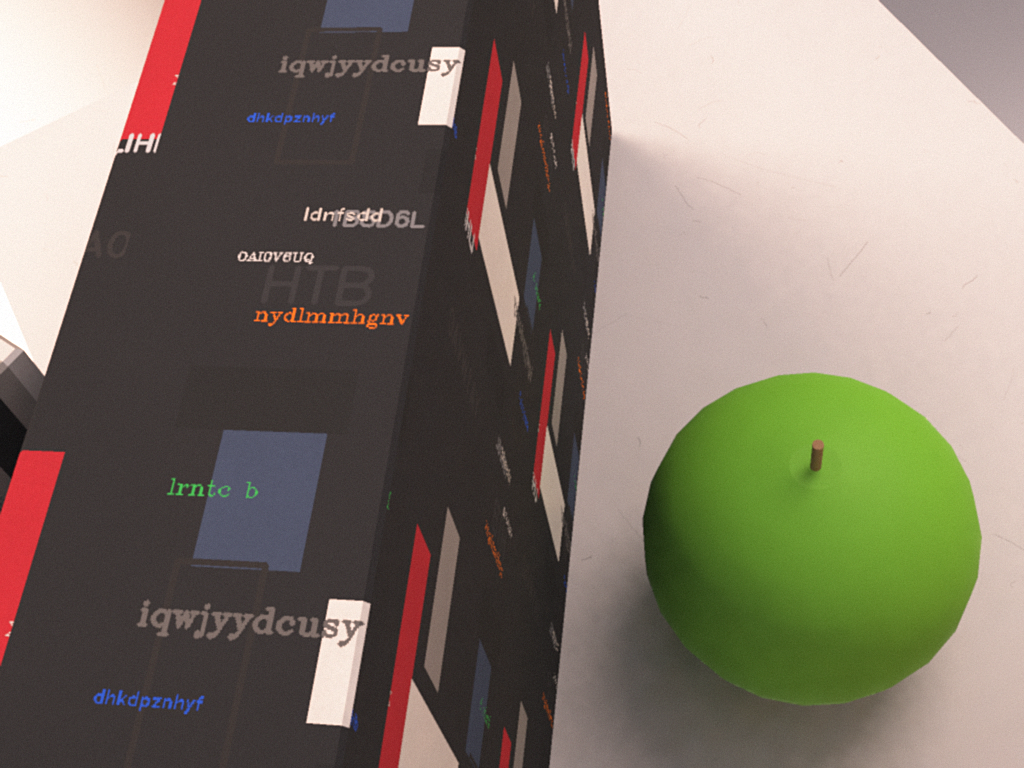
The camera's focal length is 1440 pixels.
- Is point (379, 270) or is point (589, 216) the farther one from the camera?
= point (589, 216)
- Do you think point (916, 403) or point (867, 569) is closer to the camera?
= point (867, 569)
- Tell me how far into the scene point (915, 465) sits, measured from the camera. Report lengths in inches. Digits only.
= 13
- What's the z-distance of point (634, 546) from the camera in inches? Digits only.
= 16
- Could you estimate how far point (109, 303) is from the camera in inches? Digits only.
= 9
